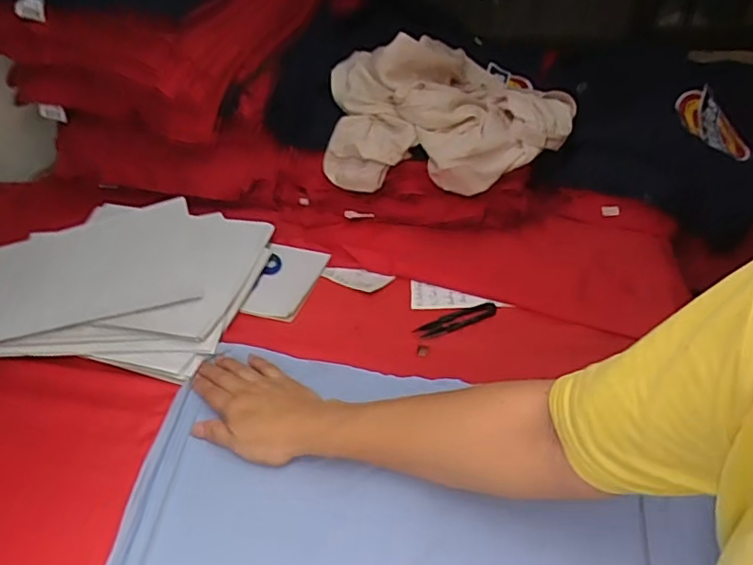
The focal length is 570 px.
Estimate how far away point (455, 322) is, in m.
0.646
